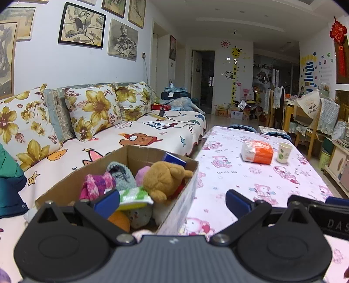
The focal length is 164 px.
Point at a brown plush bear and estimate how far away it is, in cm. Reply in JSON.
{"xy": [165, 180], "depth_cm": 24.4}
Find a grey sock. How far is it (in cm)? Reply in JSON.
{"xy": [120, 174], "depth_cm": 33.5}
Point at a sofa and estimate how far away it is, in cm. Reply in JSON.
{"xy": [130, 134], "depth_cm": 103.7}
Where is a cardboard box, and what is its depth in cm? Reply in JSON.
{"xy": [180, 200], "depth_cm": 23.0}
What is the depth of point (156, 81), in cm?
267.8
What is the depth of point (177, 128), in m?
1.195
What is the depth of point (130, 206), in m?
0.204
